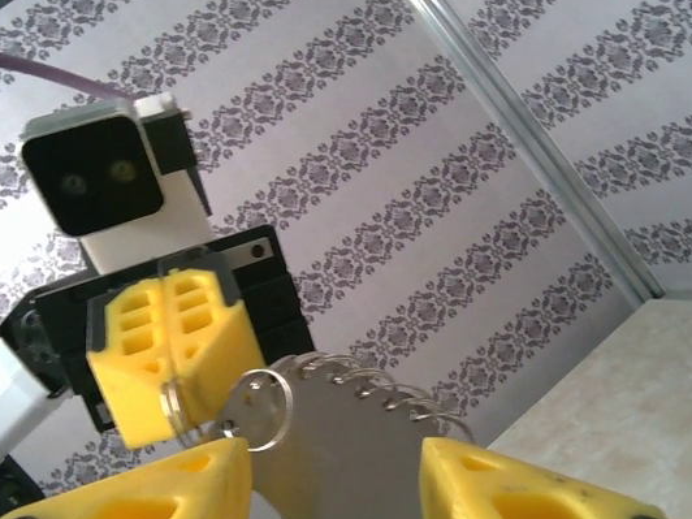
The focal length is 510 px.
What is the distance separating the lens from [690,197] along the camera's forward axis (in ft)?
2.18

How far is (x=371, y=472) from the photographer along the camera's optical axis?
0.491 feet

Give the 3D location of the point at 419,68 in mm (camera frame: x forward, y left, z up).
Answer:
(816, -116, 302)

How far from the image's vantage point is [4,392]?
1.054 feet

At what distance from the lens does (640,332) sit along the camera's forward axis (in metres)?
0.74

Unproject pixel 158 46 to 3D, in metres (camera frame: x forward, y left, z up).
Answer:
(0.750, 0.278, 0.315)

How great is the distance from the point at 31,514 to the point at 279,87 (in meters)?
0.78

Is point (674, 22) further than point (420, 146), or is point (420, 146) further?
point (420, 146)

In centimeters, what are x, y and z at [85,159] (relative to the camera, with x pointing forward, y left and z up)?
(18.3, 9.5, 3.6)

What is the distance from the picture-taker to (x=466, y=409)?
2.641ft

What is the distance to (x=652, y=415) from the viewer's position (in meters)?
0.58

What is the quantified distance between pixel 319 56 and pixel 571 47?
0.36 meters

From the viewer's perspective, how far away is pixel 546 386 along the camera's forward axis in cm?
82.7

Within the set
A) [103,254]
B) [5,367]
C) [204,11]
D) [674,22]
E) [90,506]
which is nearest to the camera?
[90,506]

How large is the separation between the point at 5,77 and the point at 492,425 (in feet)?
2.92

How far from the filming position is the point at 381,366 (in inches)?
31.03

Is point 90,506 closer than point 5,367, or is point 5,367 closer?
point 90,506

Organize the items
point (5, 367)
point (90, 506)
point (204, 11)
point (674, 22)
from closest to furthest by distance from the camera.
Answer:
point (90, 506)
point (5, 367)
point (674, 22)
point (204, 11)

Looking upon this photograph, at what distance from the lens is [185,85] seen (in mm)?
756

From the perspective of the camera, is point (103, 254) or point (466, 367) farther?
point (466, 367)

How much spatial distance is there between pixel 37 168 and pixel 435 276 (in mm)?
680

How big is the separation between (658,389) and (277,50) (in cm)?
69.4

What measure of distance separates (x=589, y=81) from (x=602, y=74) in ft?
0.08
